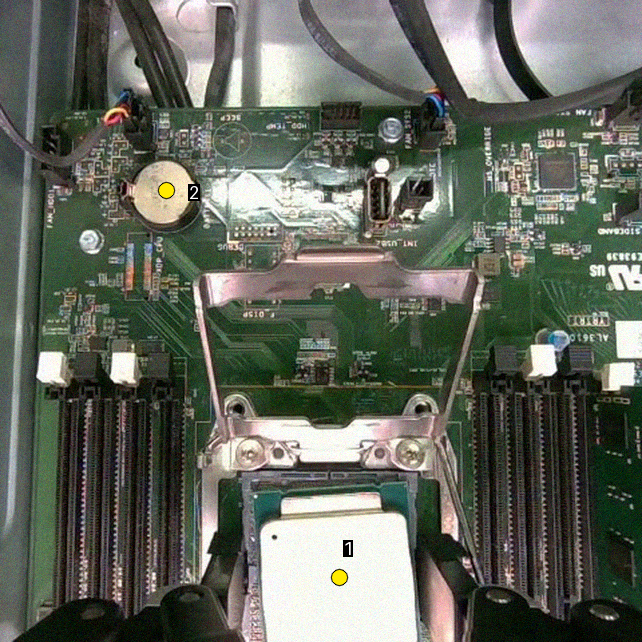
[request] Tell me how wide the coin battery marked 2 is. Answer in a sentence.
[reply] Side to side, the width of the coin battery marked 2 is about 2.3 cm.
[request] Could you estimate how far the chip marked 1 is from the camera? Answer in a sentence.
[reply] Along the camera's viewing axis, the chip marked 1 is 14.5 cm out.
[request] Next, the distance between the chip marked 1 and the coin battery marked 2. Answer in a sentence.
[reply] The real-world distance between the chip marked 1 and the coin battery marked 2 is approximately 12.3 cm.
